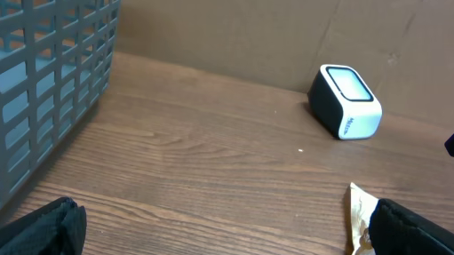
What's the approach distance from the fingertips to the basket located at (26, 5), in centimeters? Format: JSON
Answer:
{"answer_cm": 11.7}
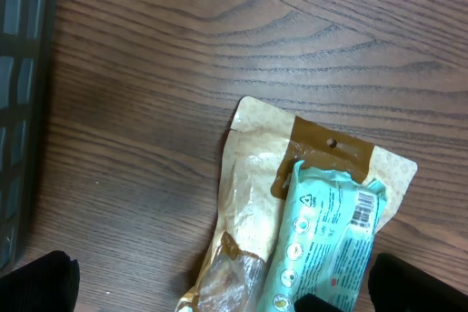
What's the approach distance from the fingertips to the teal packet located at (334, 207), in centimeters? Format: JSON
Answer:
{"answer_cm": 9.7}
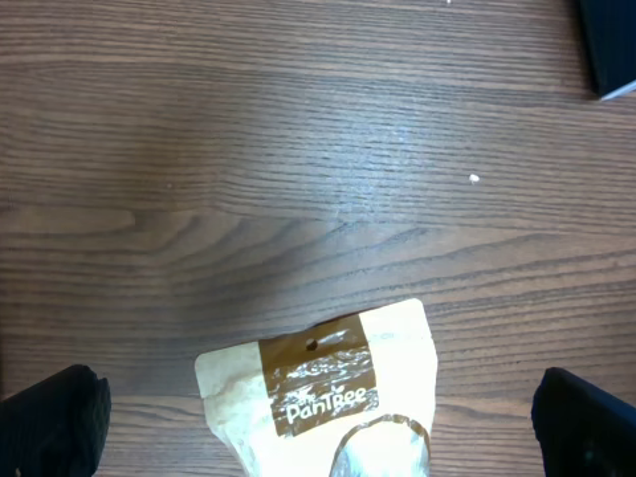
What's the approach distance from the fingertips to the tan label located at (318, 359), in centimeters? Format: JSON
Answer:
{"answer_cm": 14.2}
